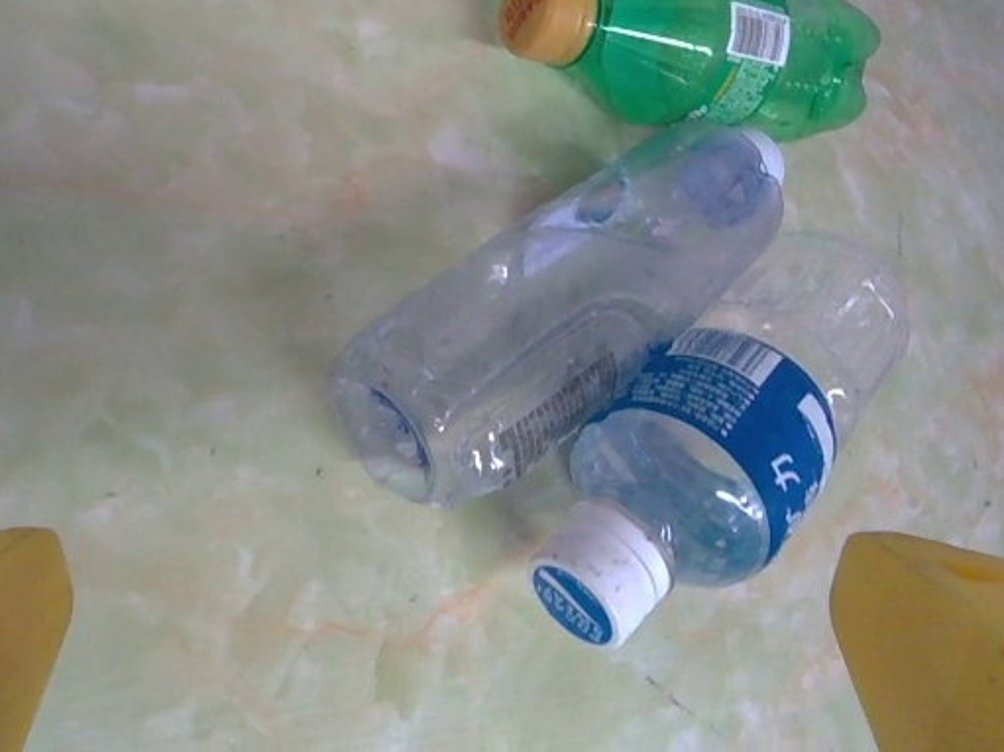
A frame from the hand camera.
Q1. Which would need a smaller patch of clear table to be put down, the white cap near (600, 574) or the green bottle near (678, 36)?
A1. the white cap

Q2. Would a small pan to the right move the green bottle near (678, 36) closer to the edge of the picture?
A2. no

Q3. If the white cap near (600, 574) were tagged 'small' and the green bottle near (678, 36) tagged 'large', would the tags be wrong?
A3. no

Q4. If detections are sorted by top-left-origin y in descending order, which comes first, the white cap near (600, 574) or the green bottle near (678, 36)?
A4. the white cap

